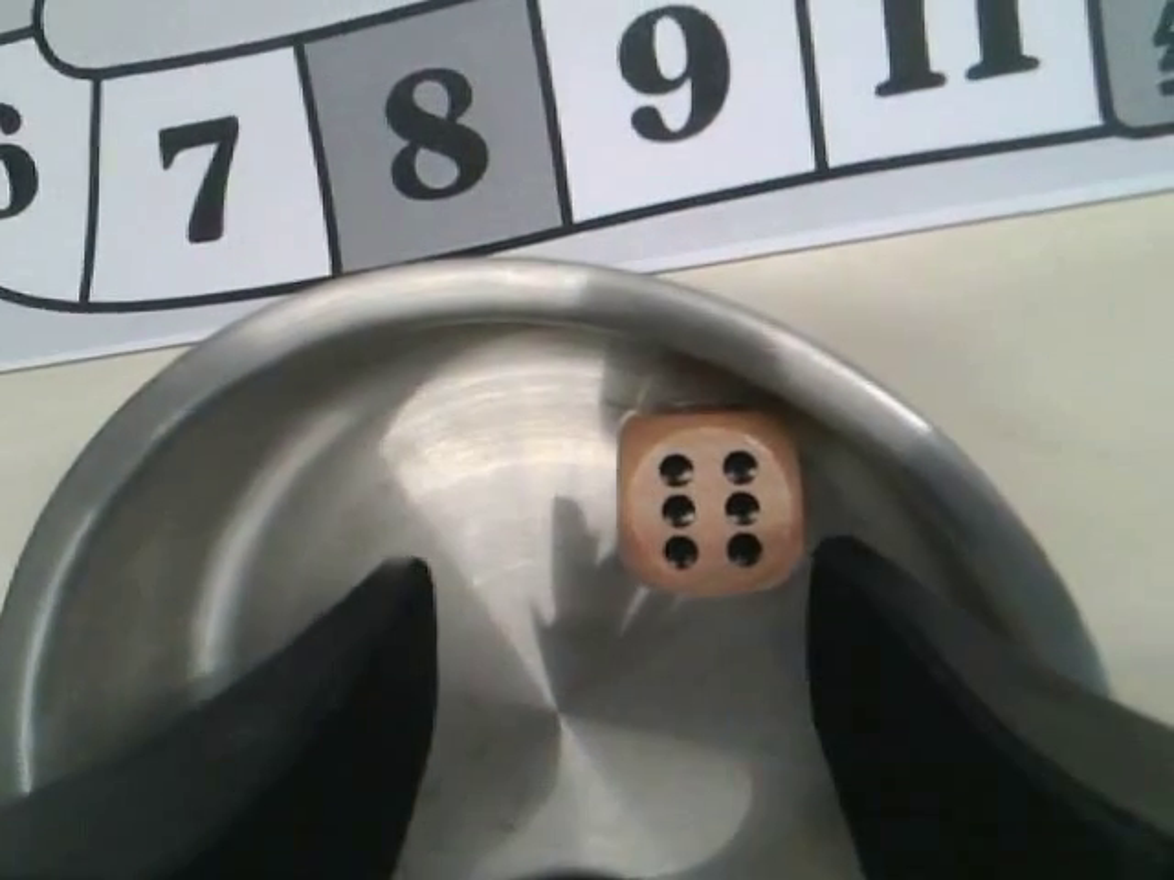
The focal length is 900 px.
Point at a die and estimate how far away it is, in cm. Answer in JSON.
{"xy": [710, 486], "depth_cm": 14.1}
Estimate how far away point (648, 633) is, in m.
0.177
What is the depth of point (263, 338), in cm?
13.8
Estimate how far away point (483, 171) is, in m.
0.171
